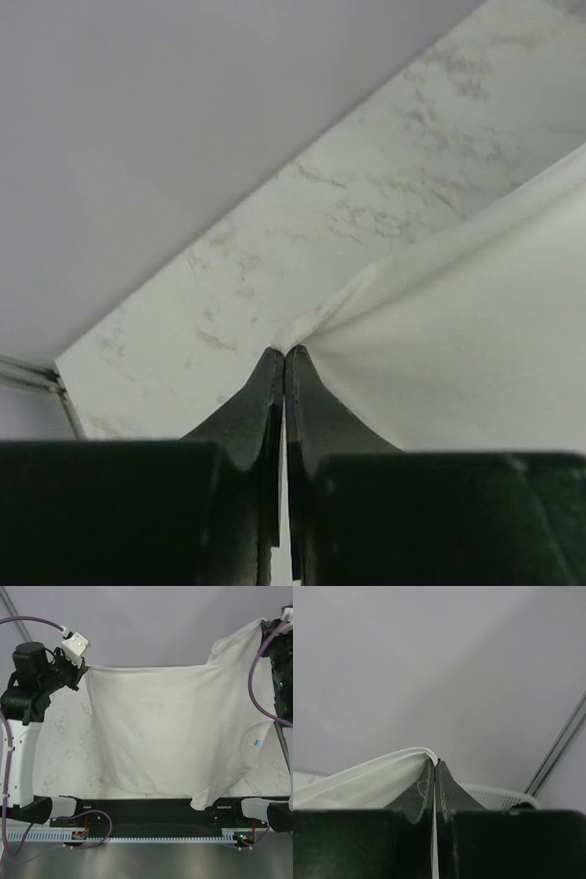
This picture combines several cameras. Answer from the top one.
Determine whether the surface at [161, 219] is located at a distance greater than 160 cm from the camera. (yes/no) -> no
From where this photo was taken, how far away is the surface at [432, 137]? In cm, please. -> about 66.7 cm
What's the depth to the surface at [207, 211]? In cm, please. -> about 71.4 cm
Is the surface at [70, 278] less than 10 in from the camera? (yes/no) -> no
